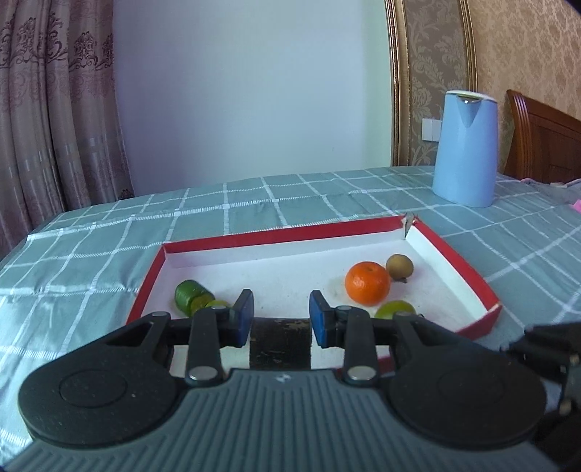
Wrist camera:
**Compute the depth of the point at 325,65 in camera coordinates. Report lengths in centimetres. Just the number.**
95.4

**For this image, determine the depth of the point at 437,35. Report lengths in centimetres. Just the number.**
74.9

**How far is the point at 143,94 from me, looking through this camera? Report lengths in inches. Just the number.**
39.9

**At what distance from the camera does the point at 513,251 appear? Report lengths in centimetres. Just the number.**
29.8

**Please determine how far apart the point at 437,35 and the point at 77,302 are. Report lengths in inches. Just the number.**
52.7

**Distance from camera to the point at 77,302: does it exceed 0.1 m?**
yes

